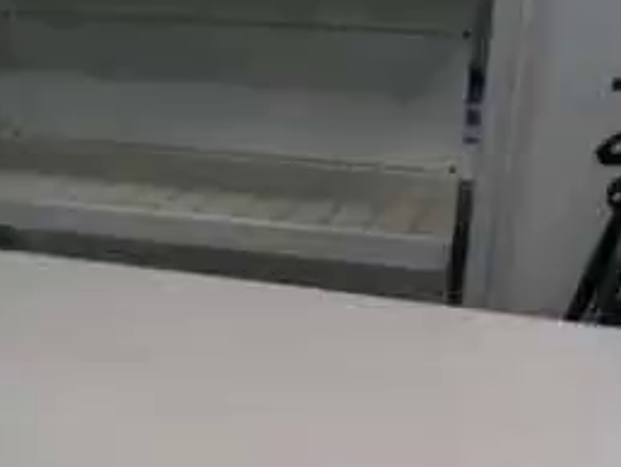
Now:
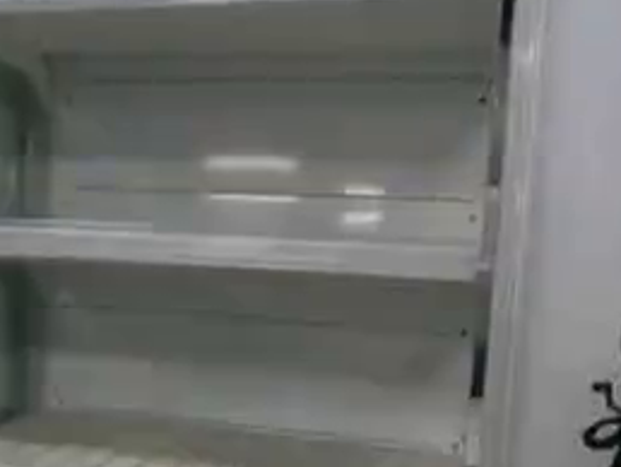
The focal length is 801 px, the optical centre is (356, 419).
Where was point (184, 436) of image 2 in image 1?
[151, 164]
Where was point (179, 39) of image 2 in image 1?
out of view
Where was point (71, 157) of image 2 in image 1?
out of view
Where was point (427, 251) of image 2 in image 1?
out of view
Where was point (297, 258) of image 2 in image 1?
out of view
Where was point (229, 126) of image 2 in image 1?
out of view
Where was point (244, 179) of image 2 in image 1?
out of view
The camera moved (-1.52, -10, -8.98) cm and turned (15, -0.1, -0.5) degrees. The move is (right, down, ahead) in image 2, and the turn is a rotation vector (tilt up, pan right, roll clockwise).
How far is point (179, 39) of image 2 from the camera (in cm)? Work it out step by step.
In image 1: out of view, so can't triangulate
Depth by eye ≈ 129.1 cm
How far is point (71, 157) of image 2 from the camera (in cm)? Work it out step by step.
In image 1: out of view, so can't triangulate
Depth by eye ≈ 153.2 cm
